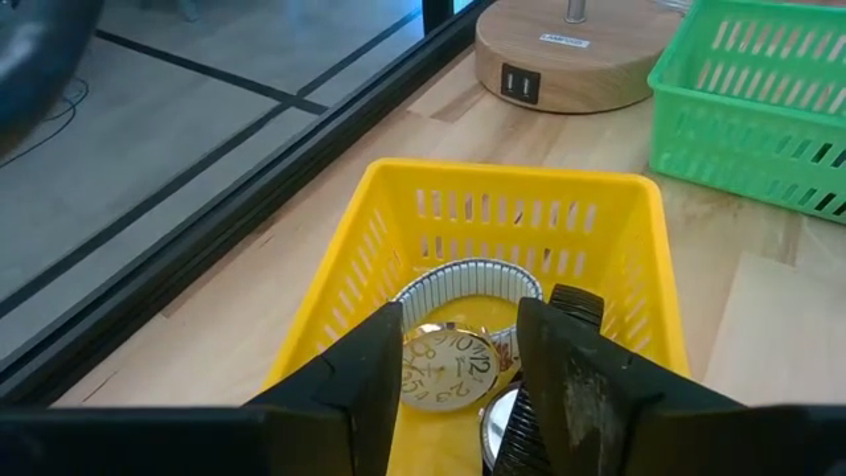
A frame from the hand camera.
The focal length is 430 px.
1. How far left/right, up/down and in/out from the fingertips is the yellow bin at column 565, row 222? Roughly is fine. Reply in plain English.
47 millimetres right, 3 millimetres up and 71 millimetres forward, relative to the hand.
